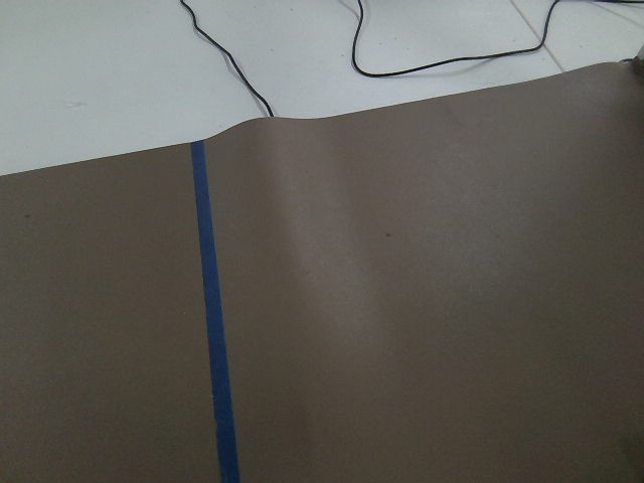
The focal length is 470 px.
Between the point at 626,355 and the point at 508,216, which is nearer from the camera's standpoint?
the point at 626,355

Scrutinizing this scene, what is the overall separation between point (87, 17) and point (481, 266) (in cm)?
61.8

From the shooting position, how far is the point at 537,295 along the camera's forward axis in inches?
11.19

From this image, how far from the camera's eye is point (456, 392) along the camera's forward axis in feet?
0.84

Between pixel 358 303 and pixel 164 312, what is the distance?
0.391ft

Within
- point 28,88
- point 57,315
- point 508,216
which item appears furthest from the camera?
point 28,88

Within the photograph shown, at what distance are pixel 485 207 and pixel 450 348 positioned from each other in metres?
0.10

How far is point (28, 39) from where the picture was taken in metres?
0.60

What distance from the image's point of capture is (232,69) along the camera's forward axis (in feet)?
1.84

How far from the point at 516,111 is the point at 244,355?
0.903ft

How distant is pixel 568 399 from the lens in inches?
9.92

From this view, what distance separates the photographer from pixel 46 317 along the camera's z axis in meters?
0.29

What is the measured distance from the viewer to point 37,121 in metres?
0.53

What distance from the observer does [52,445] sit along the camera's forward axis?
0.25m

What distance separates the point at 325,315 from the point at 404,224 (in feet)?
0.27

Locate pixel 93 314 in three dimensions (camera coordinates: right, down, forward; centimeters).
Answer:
(-14.1, 4.3, 28.8)

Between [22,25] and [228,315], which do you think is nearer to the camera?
[228,315]

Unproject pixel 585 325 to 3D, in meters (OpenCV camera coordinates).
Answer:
(0.154, 0.048, 0.273)

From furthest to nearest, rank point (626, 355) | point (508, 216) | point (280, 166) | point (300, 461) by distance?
point (280, 166) → point (508, 216) → point (626, 355) → point (300, 461)

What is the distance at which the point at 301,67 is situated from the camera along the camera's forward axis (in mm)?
559

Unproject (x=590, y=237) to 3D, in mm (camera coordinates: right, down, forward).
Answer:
(174, -4, 304)

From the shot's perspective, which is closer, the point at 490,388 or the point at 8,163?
the point at 490,388

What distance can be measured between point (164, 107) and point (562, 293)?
448 mm
